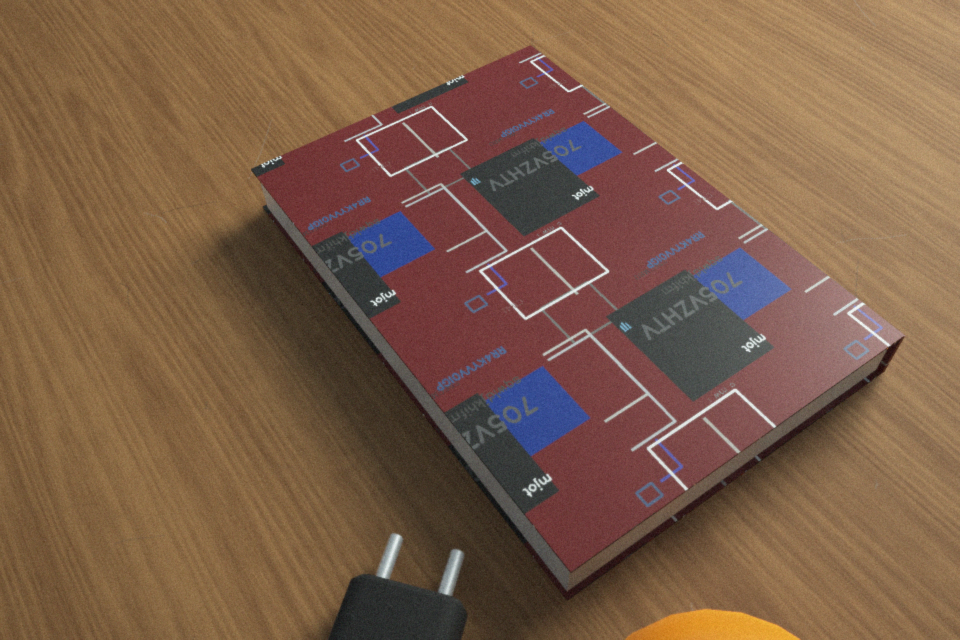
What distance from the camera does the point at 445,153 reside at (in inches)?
13.57

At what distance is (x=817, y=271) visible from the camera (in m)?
0.300

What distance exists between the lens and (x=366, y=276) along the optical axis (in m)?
0.305

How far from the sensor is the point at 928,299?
0.318 metres

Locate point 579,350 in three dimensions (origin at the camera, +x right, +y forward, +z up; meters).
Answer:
(0.032, 0.282, -0.010)

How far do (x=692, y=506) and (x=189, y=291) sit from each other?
200 mm

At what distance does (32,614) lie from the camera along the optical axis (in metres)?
0.255

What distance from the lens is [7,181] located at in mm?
375

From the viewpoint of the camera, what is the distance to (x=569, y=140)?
0.347 m

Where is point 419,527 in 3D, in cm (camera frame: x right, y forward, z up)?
(-1.9, 26.8, -6.4)

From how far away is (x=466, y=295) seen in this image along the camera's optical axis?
29.8 cm

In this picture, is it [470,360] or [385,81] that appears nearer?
[470,360]

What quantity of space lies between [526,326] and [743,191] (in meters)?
0.128

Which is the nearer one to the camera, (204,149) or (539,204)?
(539,204)

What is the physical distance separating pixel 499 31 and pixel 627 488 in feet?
0.879

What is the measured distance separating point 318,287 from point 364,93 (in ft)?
0.393

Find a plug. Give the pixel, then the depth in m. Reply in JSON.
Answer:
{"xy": [400, 604], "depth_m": 0.238}

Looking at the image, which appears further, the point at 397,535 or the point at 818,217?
the point at 818,217
